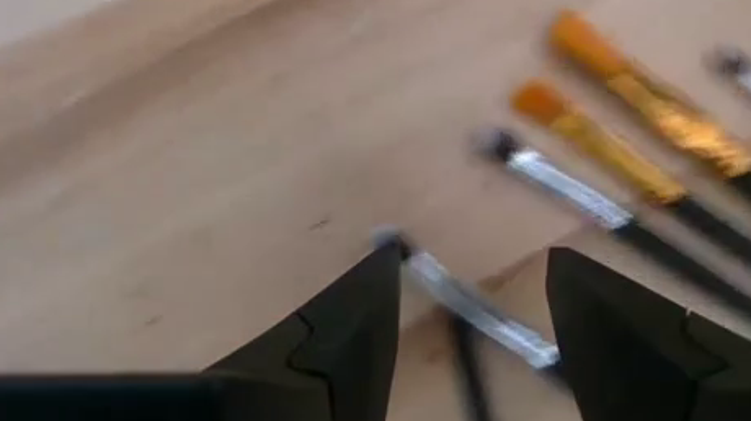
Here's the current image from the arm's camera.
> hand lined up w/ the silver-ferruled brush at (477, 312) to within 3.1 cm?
Yep.
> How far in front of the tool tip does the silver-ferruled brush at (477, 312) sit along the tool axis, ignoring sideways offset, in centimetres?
1.5 cm.
